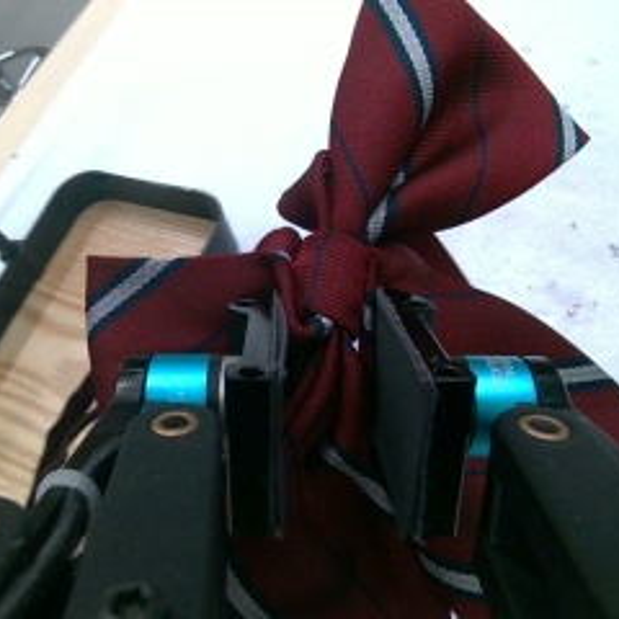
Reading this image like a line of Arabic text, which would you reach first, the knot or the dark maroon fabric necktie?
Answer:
the dark maroon fabric necktie
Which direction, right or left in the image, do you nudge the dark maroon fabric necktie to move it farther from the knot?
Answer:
right
